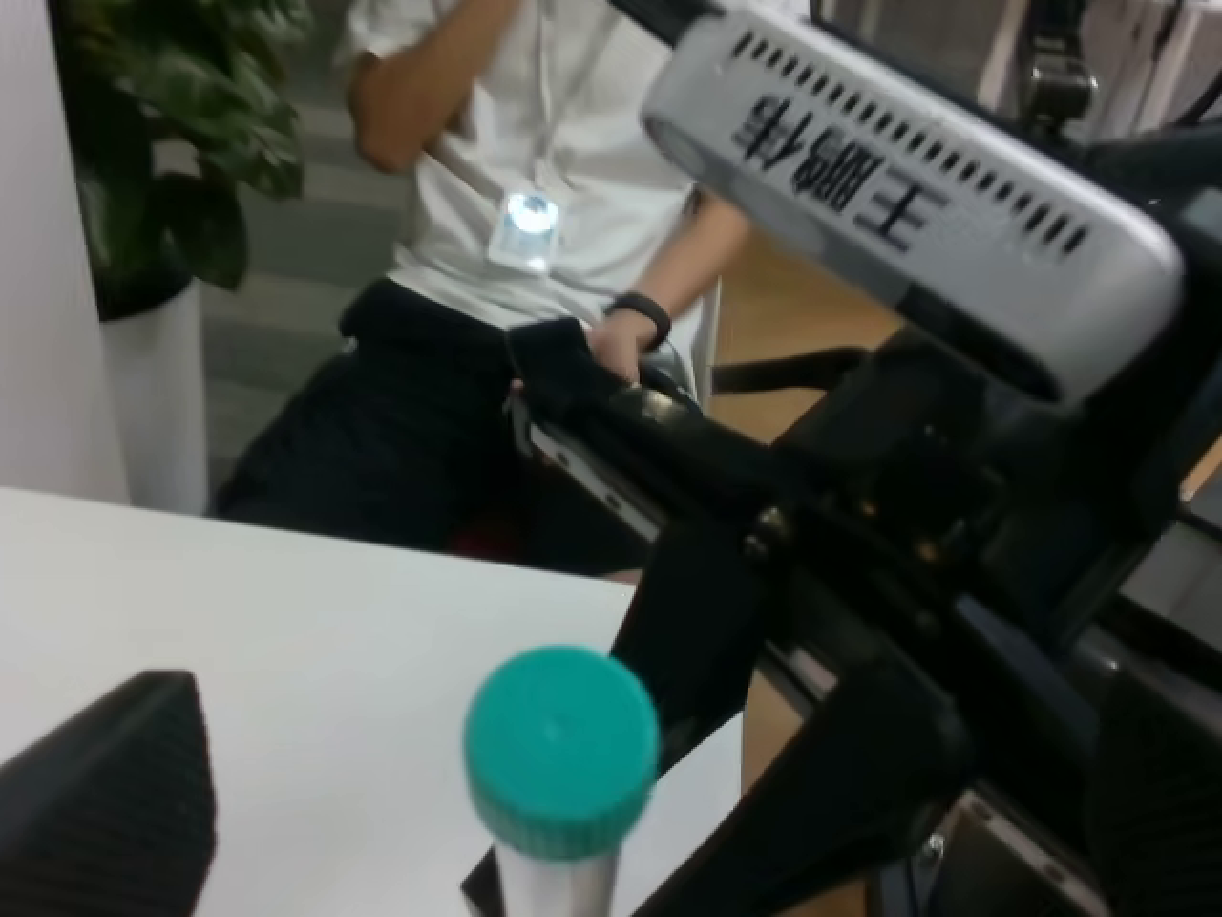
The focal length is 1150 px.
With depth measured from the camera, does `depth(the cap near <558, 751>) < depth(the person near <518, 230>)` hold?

yes

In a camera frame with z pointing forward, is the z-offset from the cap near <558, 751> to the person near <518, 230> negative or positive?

positive

